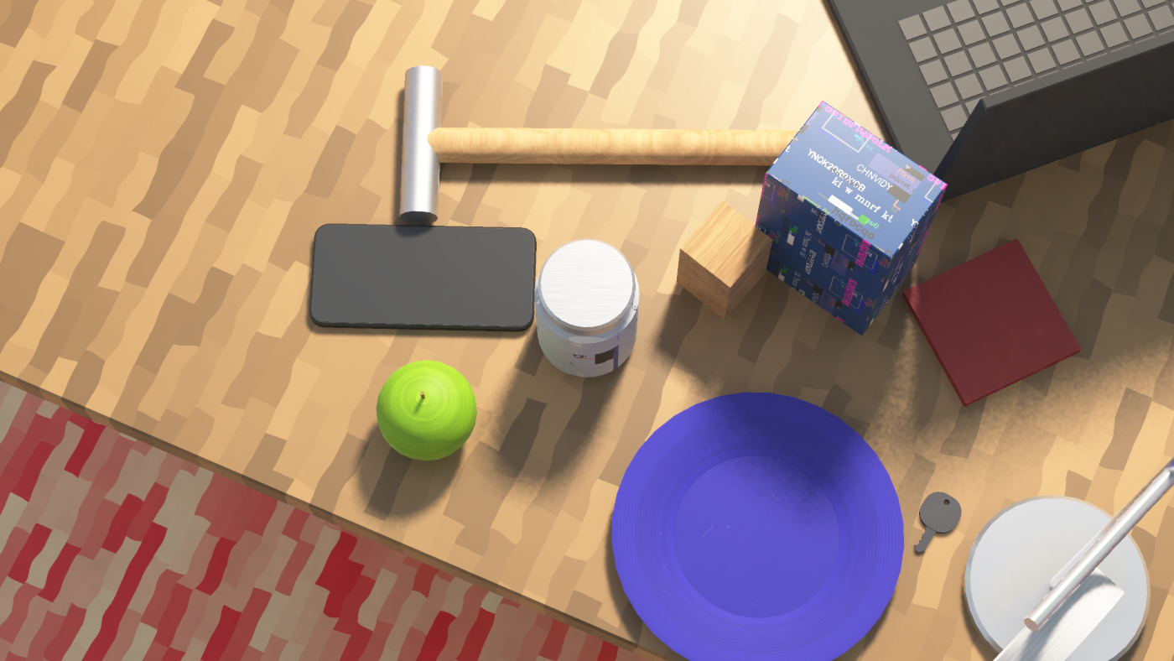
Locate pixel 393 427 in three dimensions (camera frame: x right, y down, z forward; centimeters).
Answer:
(-12.7, 6.4, 143.5)

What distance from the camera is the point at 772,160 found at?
60.23 inches

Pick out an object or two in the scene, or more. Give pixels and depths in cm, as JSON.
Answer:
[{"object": "hammer", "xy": [550, 146], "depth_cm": 152.6}, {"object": "tile", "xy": [990, 322], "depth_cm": 150.2}]

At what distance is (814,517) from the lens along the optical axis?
1464 millimetres

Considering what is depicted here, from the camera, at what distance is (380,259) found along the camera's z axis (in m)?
1.518

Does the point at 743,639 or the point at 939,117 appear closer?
the point at 743,639

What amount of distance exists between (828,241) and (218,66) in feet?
1.555

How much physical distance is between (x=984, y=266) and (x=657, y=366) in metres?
0.239

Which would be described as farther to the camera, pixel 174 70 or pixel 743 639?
pixel 174 70

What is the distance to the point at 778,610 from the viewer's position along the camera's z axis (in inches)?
56.87

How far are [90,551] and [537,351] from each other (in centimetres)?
102.8

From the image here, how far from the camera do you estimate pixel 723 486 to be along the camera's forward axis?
147.1cm

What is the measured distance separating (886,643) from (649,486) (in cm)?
18.8

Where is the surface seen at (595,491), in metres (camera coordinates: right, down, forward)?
(0.006, 0.109, 1.474)

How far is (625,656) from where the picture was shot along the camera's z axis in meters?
2.333

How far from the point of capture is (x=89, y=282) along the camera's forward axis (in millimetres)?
1522

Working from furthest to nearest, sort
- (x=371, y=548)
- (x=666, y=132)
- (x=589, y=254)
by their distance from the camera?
(x=371, y=548)
(x=666, y=132)
(x=589, y=254)

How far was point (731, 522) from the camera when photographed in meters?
1.463
